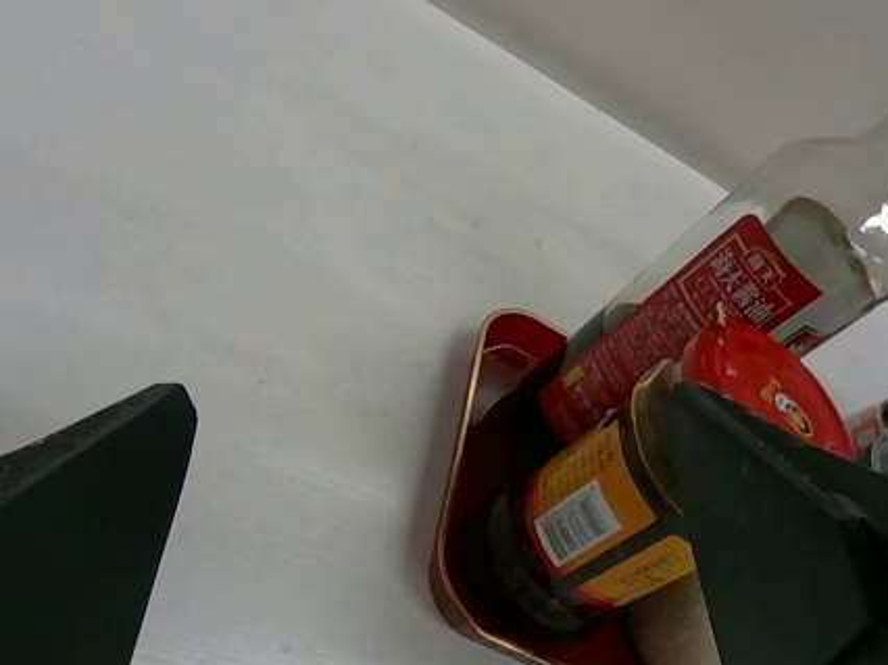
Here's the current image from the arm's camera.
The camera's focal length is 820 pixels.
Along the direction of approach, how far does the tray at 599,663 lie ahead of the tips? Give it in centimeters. 1.3 centimeters.
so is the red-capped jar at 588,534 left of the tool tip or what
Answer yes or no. No.
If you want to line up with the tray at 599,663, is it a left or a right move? Right.
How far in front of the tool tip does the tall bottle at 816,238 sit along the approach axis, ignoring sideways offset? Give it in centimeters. 10.2 centimeters.
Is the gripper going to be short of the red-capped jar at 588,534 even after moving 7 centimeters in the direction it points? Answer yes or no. No.
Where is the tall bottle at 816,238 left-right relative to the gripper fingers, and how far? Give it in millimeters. 122 millimeters right.
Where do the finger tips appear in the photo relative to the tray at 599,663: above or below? Above.
